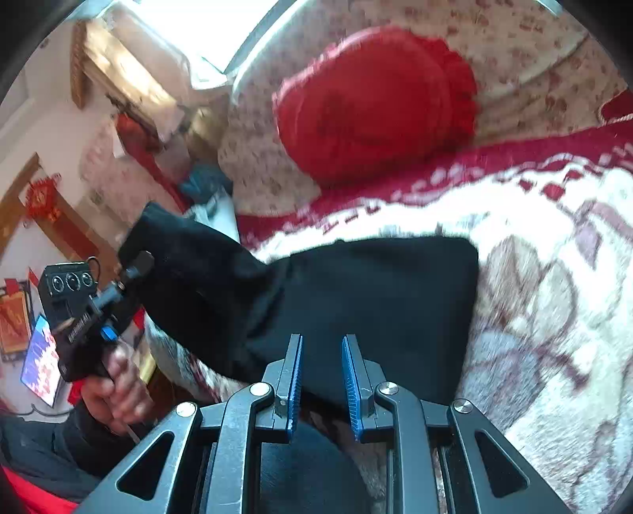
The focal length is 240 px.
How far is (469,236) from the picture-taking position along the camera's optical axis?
0.148 metres

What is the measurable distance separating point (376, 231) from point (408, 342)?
148 mm

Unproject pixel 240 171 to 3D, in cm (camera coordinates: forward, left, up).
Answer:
(84.9, 30.3, 42.3)

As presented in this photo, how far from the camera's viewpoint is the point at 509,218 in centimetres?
13.0

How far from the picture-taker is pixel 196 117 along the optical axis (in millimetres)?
993

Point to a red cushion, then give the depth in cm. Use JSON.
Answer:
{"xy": [376, 103], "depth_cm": 30.0}

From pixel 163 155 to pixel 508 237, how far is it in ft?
4.002

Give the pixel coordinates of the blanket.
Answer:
(534, 316)

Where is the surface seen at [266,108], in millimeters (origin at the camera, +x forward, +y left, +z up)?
(605, 159, 531)

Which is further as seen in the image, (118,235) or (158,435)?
(118,235)

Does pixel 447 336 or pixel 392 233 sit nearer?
pixel 447 336

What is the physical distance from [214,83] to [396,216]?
95.4 cm

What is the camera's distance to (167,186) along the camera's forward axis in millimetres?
1005

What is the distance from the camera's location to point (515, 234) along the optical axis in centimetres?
12.2

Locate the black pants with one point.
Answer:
[356,308]

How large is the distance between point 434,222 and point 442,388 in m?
0.143

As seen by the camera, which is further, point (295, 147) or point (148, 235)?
point (295, 147)

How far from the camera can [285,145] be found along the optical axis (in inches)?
18.75

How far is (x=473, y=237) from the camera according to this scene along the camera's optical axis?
0.474 ft

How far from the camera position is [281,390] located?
3.16 inches
